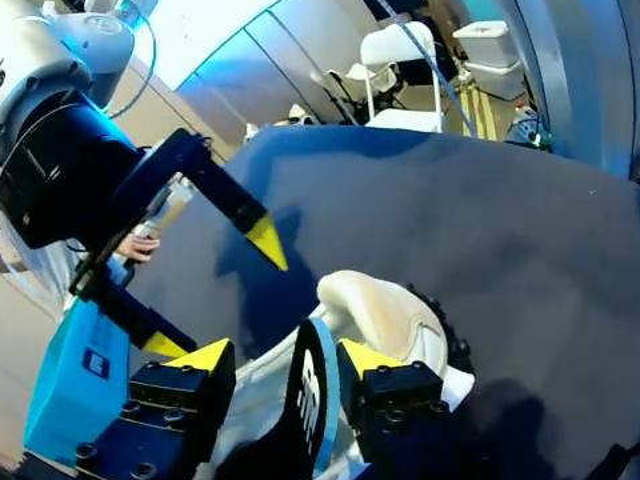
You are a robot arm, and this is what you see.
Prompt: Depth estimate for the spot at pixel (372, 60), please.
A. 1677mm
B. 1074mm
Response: B

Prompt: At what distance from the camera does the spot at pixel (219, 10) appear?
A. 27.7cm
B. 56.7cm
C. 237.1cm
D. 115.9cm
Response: D

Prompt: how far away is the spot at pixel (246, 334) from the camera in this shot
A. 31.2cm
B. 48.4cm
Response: A

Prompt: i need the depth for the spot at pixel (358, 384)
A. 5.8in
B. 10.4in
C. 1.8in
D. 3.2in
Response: D

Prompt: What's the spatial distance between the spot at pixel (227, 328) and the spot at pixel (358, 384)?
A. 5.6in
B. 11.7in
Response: B

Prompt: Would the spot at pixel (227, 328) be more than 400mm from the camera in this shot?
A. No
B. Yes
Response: A

